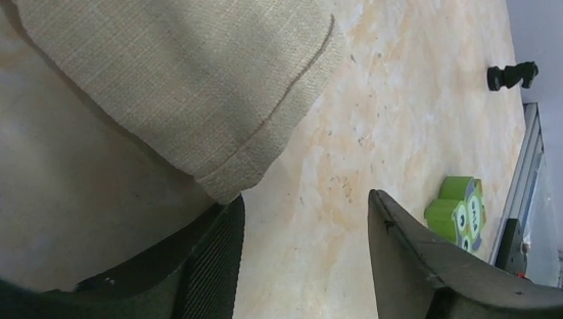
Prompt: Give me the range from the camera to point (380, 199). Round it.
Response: approximately 13 cm

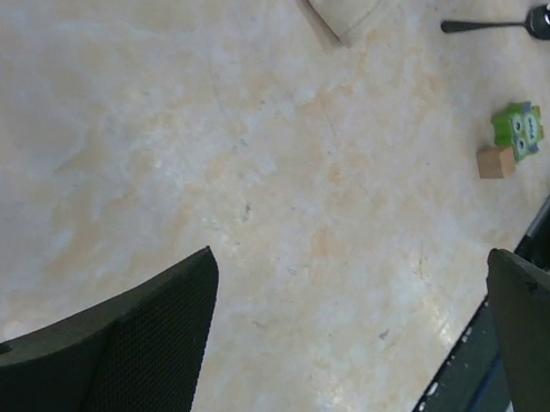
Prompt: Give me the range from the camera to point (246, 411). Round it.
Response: approximately 30 cm

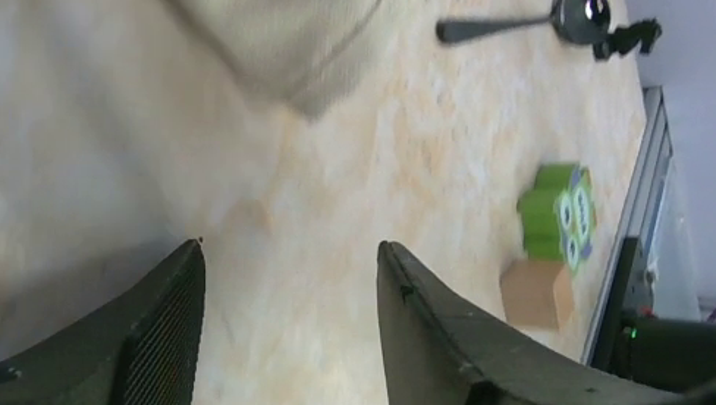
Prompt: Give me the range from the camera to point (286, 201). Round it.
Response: approximately 18 cm

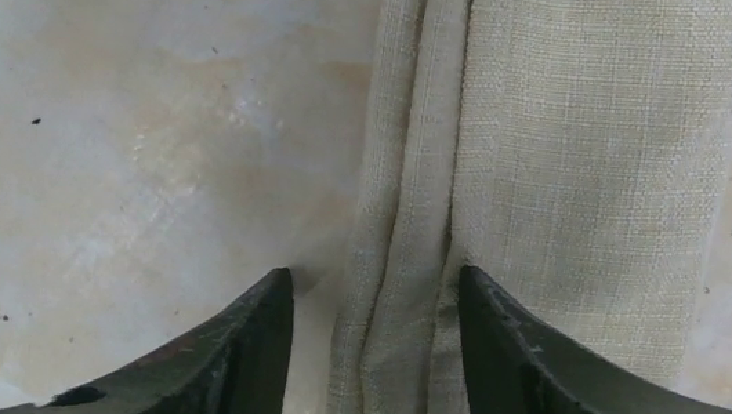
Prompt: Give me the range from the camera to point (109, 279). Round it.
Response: approximately 15 cm

